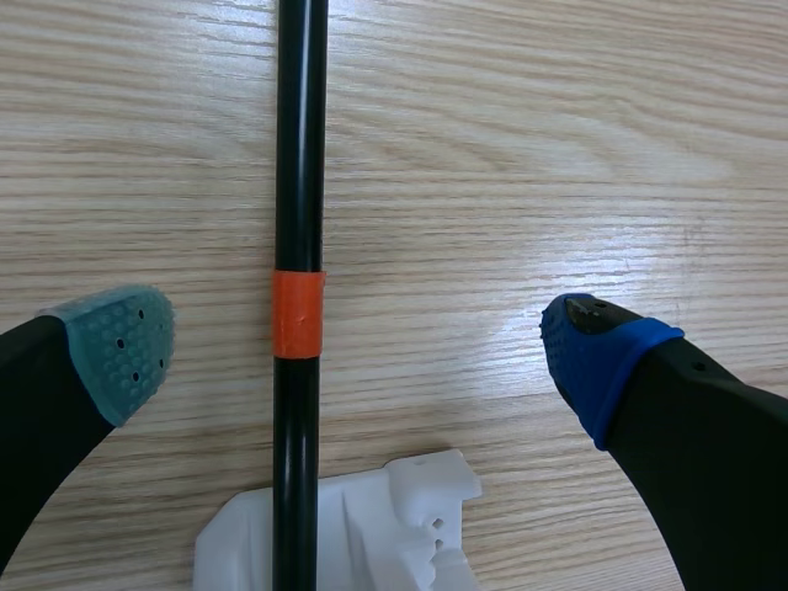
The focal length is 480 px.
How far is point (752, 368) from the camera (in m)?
0.215
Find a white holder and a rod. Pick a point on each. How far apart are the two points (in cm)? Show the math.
White holder: pixel (389, 526), depth ~ 14.7 cm
Rod: pixel (302, 360), depth ~ 13.3 cm
Gap in the image plane ~ 5.8 cm
Depth gap = 14.7 - 13.3 = 1.4 cm
Distance = sqrt(gap in the image plane**2 + depth gap**2) = sqrt(5.8**2 + 1.4**2) = 6.0 cm
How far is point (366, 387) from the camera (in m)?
0.160
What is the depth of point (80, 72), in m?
0.122
